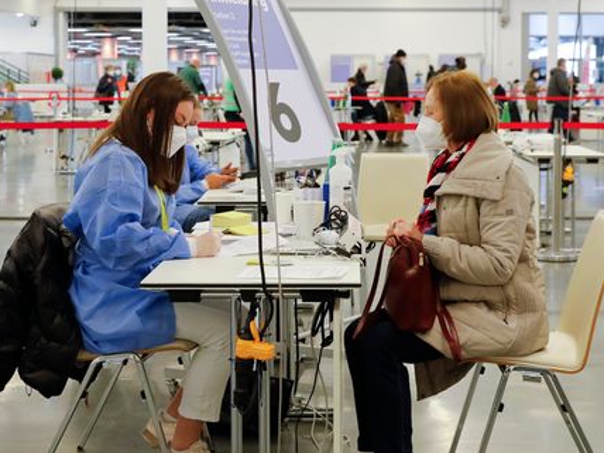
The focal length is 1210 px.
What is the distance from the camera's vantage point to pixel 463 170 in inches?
122

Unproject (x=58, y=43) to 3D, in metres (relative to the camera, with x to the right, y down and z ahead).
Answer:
(-6.15, -4.63, 30.20)

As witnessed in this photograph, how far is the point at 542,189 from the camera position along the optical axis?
1150 cm

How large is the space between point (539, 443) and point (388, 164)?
7.84 ft

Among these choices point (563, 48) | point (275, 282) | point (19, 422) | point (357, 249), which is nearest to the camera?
point (275, 282)

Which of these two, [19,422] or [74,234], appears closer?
[74,234]

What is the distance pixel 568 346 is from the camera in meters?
3.25

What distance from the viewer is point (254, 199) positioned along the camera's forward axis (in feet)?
15.7

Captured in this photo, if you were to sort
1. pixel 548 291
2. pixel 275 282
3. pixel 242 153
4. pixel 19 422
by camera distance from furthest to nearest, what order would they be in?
pixel 242 153
pixel 548 291
pixel 19 422
pixel 275 282

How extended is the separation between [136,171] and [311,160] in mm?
1366

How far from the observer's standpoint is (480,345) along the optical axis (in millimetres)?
3056

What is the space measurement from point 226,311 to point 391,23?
27.4 metres

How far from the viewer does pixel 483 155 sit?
3104 millimetres

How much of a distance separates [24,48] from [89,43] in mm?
8553

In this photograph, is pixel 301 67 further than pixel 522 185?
Yes

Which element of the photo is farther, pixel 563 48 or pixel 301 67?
pixel 563 48

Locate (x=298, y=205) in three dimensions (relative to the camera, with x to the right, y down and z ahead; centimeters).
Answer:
(-1, -6, 349)

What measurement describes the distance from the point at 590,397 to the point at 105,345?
1880mm

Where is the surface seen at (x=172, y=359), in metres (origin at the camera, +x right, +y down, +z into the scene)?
(-0.52, 0.54, 4.89)

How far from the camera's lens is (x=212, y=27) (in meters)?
4.03

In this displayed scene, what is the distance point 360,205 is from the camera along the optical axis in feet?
19.4

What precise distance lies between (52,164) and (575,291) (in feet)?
41.5

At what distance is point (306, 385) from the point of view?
14.5 ft
